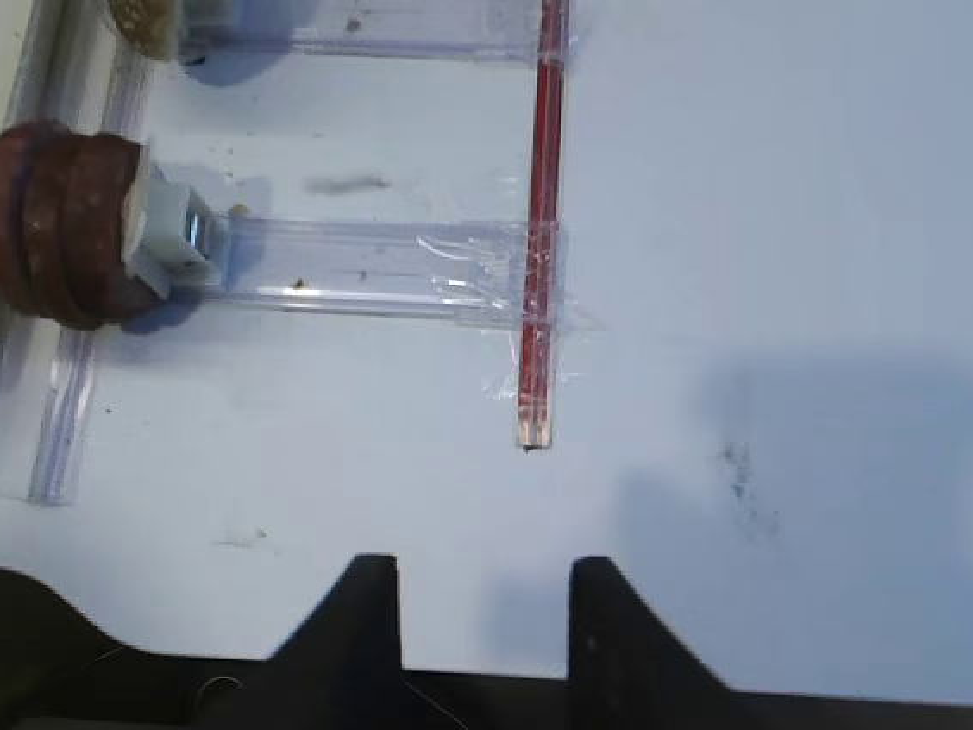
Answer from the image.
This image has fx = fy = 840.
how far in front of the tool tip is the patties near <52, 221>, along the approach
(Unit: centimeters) 15.9
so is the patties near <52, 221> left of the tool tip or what yes
